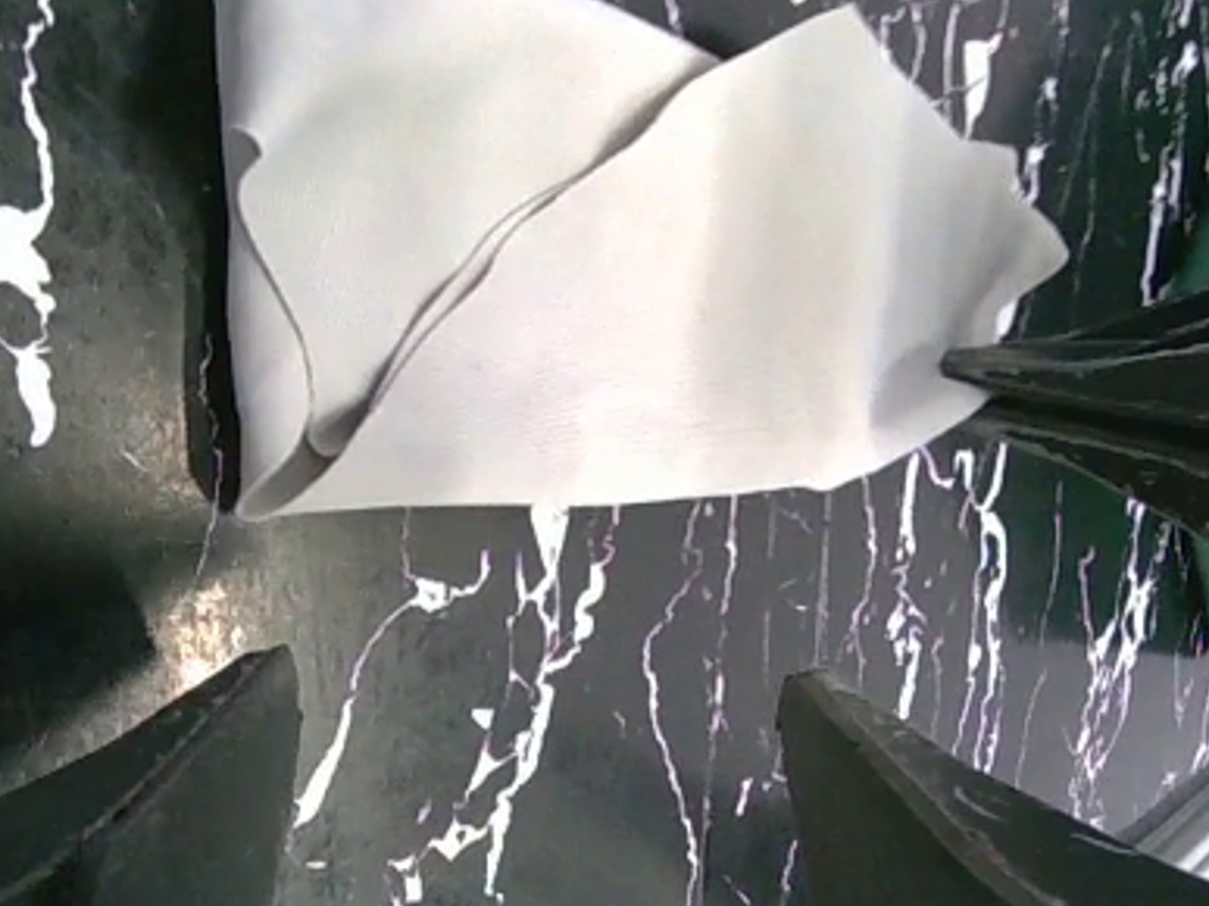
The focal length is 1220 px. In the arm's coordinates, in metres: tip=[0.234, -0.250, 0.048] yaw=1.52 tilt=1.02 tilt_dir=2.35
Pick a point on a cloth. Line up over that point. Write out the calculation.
Cloth: pixel (560, 260)
Spot straight below the gripper: (334, 634)
Error right in the picture ≈ 0.037 m
Error up in the picture ≈ 0.054 m
Picture right, in the arm's axes = (cos(yaw), sin(yaw)) = (cos(1.52), sin(1.52)) = (0.051, 0.999)
Picture up, in the arm's axes = (-sin(yaw), cos(yaw)) = (-0.999, 0.051)
Move = error right × picture right + error up × picture up = 0.037 × (0.051, 0.999) + 0.054 × (-0.999, 0.051) = (-0.052, 0.040) m
Target = tip + move = (0.234, -0.250) + (-0.052, 0.040) = (0.182, -0.210) m
Distance to move = √((-0.052)² + 0.040²) = 0.066 m
Already lined up (within 0.02 m)? 0.066 ≥ 0.02, so no
